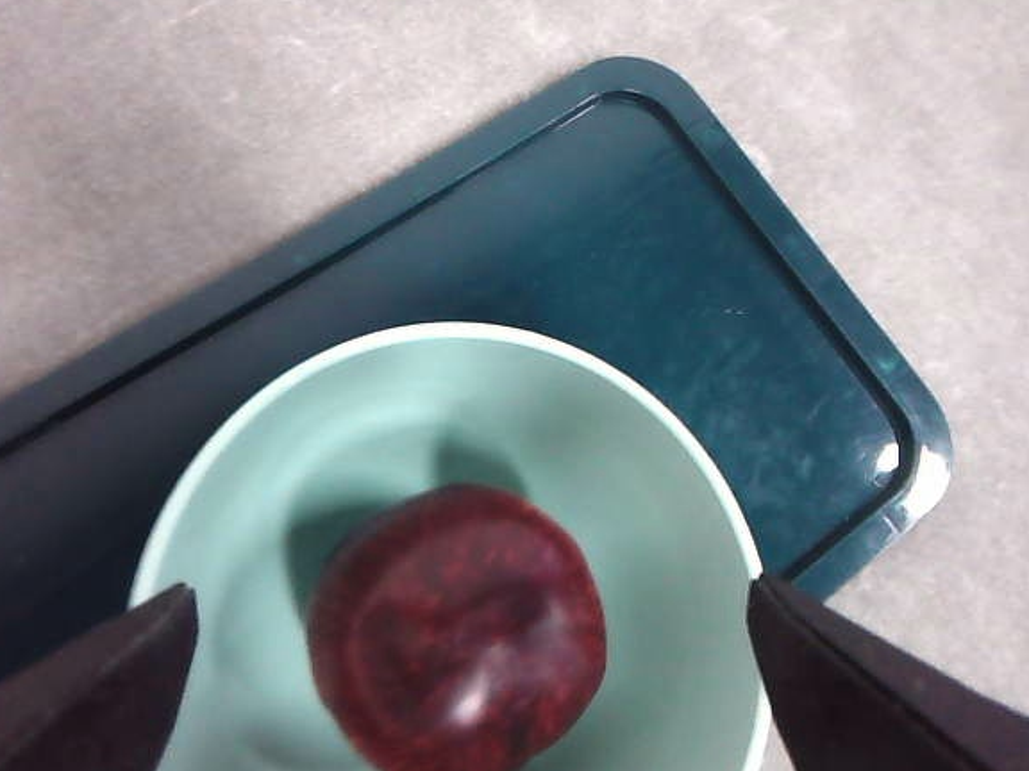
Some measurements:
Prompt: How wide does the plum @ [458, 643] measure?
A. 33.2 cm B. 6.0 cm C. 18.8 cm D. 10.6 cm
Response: B

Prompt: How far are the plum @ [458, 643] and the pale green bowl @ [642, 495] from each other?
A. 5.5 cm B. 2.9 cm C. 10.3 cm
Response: A

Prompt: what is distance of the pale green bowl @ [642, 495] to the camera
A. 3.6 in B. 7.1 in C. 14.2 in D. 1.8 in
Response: B

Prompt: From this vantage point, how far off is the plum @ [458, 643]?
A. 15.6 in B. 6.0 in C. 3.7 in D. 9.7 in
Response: B

